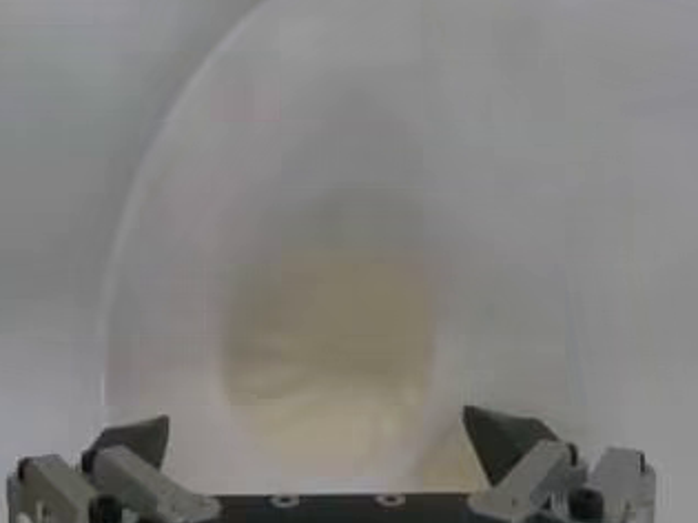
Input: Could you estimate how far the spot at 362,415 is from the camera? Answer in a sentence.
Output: In this image, the depth of the spot at 362,415 is roughly 11.2 inches.
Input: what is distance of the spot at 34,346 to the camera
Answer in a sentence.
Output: Seen from the camera, the spot at 34,346 lies at a depth of 10.0 inches.
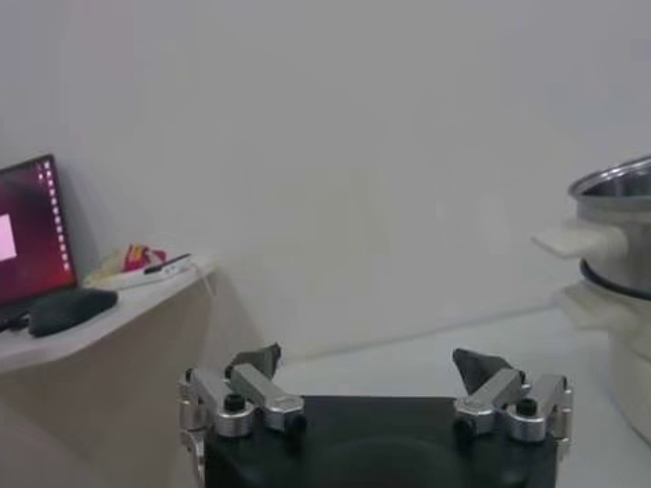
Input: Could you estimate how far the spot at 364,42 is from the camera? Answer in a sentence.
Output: In this image, the depth of the spot at 364,42 is roughly 25.2 inches.
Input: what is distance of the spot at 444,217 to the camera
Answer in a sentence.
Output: Seen from the camera, the spot at 444,217 lies at a depth of 26.5 inches.
